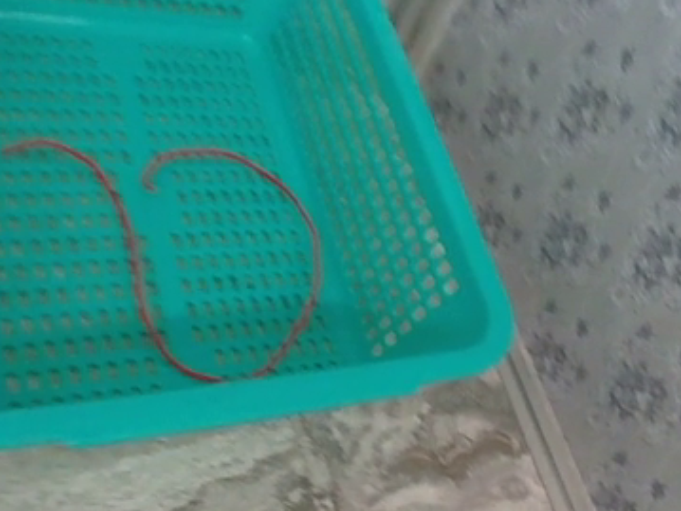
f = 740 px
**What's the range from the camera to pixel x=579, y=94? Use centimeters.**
Close to 48.5 cm.

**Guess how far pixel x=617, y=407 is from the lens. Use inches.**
The depth is 18.2 in.

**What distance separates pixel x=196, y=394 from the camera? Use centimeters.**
Around 27.6 cm.

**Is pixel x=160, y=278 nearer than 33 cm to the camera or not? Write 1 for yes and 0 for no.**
0

